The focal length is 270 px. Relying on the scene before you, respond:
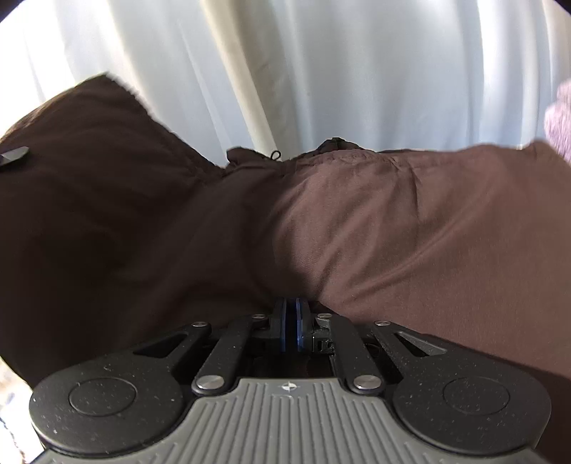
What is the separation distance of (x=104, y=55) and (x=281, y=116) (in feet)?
1.323

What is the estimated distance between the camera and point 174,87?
407 millimetres

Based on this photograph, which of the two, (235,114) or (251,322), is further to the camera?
(235,114)

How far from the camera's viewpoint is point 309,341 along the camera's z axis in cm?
9.0

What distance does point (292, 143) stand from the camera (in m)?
0.450

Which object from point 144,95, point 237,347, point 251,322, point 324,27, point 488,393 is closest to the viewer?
point 488,393

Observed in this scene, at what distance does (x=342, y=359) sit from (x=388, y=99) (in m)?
0.428

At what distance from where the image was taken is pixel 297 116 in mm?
416

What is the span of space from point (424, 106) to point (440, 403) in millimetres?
450

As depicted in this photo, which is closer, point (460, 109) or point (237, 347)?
point (237, 347)

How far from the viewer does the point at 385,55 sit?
31.8 centimetres

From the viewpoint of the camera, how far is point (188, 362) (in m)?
0.066

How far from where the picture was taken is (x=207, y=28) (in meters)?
0.323

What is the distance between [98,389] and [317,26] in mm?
451

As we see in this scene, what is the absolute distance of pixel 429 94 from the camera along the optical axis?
0.343m

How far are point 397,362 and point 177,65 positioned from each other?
0.533m

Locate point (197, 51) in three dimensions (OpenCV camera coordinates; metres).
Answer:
(-0.168, -0.335, 0.359)

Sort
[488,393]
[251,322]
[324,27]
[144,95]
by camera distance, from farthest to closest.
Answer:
[144,95] > [324,27] > [251,322] > [488,393]

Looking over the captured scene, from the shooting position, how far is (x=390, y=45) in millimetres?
304

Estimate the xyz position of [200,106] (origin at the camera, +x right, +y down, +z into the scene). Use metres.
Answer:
(-0.175, -0.256, 0.439)

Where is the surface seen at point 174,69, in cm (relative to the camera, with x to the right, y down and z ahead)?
(-22.0, -32.0, 38.1)

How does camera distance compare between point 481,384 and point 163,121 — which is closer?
point 481,384

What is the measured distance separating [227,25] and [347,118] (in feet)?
0.818
